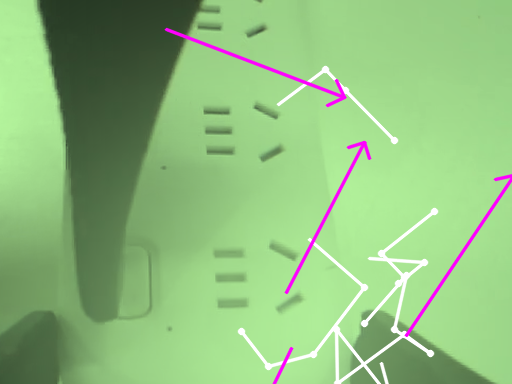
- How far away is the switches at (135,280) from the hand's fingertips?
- 2.8 cm
